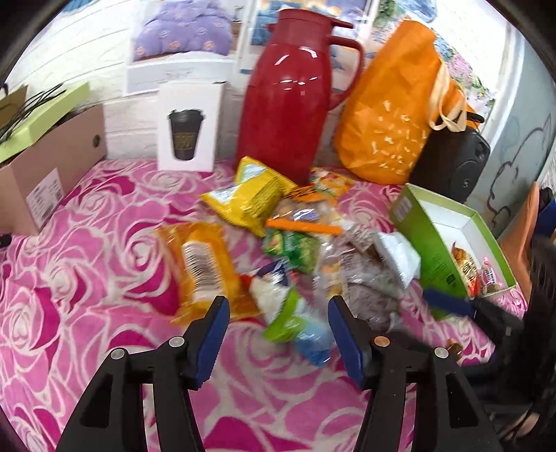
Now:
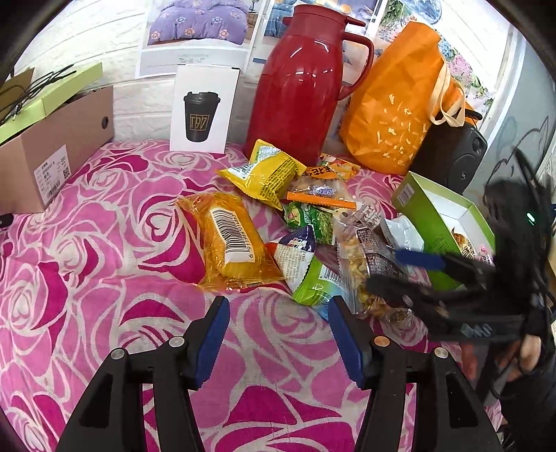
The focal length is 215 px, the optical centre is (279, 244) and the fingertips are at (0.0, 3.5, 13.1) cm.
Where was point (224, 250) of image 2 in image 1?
[194, 289]
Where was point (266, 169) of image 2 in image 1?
[248, 192]
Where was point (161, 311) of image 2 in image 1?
[141, 341]
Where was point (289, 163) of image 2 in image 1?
[274, 183]
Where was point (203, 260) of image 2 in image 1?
[180, 292]
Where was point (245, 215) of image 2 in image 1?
[221, 246]
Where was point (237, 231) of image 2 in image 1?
[209, 267]
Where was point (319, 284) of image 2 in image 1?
[293, 321]
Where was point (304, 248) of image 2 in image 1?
[280, 283]
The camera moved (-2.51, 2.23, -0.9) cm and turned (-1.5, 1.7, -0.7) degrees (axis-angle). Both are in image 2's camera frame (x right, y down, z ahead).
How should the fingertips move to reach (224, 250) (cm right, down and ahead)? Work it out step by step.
Match in image 1: (194, 289)
Lens distortion: too large to triangulate
Depth by eye ~ 14.8 cm
Right of the camera = (x - centre x) * depth / focal length = (224 - 279) * 14.8 / 215 = -3.8 cm
Down from the camera = (y - centre y) * depth / focal length = (250 - 244) * 14.8 / 215 = 0.4 cm
Offset = (right, down, depth) - fingertips = (-3.8, 0.4, 14.8) - (0.0, 3.5, 13.1) = (-3.8, -3.1, 1.7) cm
Between the fingers? no
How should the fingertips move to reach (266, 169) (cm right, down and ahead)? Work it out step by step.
Match in image 1: (248, 192)
Lens distortion: small
With the camera's turn undone = (248, 192) rotated by (1.5, -1.7, 0.7) degrees = (242, 185)
Shift in x = 242 - 266 = -24 px
Pixels from centre = 242 - 279 = -37 px
Depth = (focal length * move right - pixels from centre * move ahead) / shift = (215 * (-2.51) - (-37) * (-0.9)) / (-24) = (-539.65 - 33.3) / (-24) = -572.95 / (-24) = 23.9 cm
Right of the camera ~ -1.5 cm
Down from the camera ~ -8.7 cm
Offset = (right, down, depth) - fingertips = (-1.5, -8.7, 23.9) - (0.0, 3.5, 13.1) = (-1.5, -12.2, 10.8) cm
Between the fingers? no
